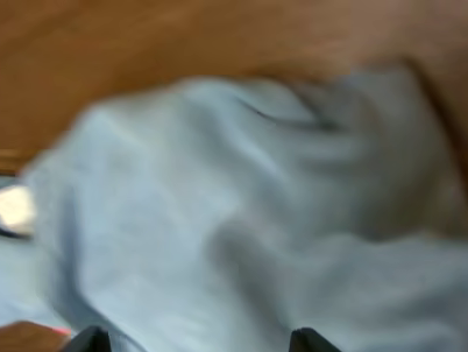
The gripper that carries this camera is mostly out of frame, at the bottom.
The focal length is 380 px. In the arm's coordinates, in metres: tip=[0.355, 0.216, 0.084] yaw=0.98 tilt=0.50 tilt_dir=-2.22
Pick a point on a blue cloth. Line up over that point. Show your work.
Blue cloth: pixel (249, 233)
Spot straight below the gripper: (284, 233)
Offset right in the picture ≈ -0.014 m
Offset up in the picture ≈ -0.003 m
Picture right, in the arm's axes = (cos(yaw), sin(yaw)) = (cos(0.98), sin(0.98)) = (0.557, 0.830)
Picture up, in the arm's axes = (-sin(yaw), cos(yaw)) = (-0.830, 0.557)
Move = offset right × picture right + offset up × picture up = -0.014 × (0.557, 0.830) + (-0.003) × (-0.830, 0.557) = (-0.005, -0.013) m
New position = tip + move = (0.355, 0.216) + (-0.005, -0.013) = (0.350, 0.203) m
Length of the move = √((-0.005)² + (-0.013)²) = 0.014 m
Lined up to begin with (within 0.02 m)? 0.014 < 0.02, so yes
